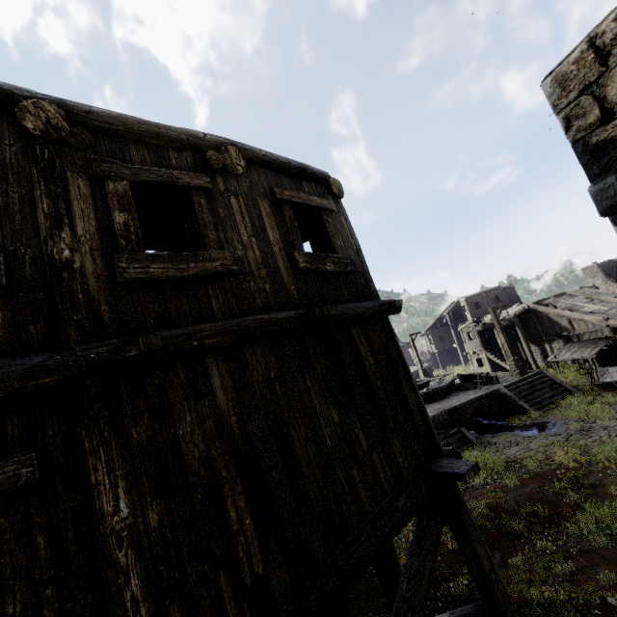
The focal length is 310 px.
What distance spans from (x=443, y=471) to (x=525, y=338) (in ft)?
90.3

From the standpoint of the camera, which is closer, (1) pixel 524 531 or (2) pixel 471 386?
(1) pixel 524 531

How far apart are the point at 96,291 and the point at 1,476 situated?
1546 millimetres

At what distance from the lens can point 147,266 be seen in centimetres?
321

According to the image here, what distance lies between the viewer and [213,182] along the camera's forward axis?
168 inches

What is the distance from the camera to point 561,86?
260 cm

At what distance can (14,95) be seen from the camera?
3.05 m

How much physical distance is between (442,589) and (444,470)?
5.77 meters

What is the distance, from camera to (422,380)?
23594 millimetres

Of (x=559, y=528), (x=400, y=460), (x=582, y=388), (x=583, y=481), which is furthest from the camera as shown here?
(x=582, y=388)

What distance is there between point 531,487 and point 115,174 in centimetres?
1460

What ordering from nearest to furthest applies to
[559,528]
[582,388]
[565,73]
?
[565,73], [559,528], [582,388]

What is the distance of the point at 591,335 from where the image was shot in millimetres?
23703

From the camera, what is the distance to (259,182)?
4.85 metres

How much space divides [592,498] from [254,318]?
12.9 meters

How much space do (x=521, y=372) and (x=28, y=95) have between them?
80.7 feet

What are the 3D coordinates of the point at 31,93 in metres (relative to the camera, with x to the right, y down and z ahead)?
(-2.84, -2.20, 3.16)

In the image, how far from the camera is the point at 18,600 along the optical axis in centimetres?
194

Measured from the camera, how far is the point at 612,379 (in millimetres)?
17141

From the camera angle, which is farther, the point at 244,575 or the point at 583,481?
the point at 583,481

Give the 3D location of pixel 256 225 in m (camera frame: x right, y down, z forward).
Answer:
(-0.75, -1.21, 4.49)

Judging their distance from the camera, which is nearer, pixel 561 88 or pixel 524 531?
pixel 561 88

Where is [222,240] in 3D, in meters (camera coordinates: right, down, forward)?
(-1.12, -0.89, 4.02)
